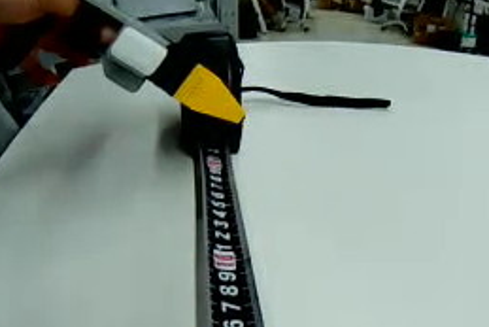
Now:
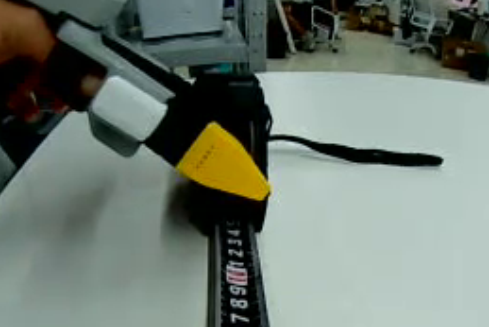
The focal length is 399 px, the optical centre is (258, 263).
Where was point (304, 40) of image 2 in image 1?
[275, 20]
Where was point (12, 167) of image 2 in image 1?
[15, 126]
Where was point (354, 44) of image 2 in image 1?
[325, 23]
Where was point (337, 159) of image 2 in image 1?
[304, 106]
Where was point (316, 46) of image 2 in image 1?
[287, 25]
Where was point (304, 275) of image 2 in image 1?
[278, 180]
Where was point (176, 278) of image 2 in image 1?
[174, 187]
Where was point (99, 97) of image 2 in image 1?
[115, 43]
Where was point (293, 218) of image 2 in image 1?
[267, 144]
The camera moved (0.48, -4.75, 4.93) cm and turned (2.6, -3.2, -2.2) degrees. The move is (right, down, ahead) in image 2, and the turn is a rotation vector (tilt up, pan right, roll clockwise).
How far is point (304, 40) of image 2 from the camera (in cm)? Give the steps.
In image 1: (275, 20)
Lens distortion: too large to triangulate
Depth by eye ≈ 395.7 cm
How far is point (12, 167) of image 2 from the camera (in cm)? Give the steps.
In image 1: (15, 126)
Lens distortion: too large to triangulate
Depth by eye ≈ 34.0 cm
